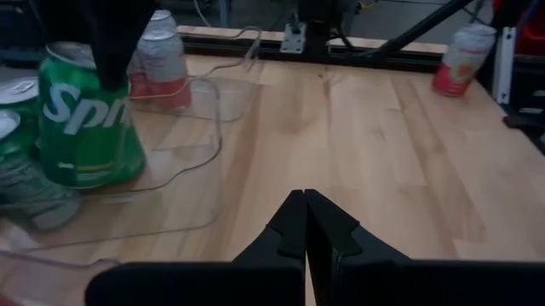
Q1. If tape were laid horizontally from the left edge of the picture, which would it reach using less tape, the green soda can at pixel (43, 206) or the red soda can at pixel (159, 43)?
A1. the green soda can

Q2. If the arm picks up the red soda can at pixel (159, 43) and sets it down on the green soda can at pixel (43, 206), is its sideways motion in the image rightward?
A2. no

Q3. Does a band rising from the image's bottom edge touch the green soda can at pixel (43, 206) before it touches the red soda can at pixel (159, 43)?
A3. yes

Q4. If the gripper ignored the item closer to the image's top edge, which of the red soda can at pixel (159, 43) or the green soda can at pixel (43, 206) would it pick?
A4. the green soda can

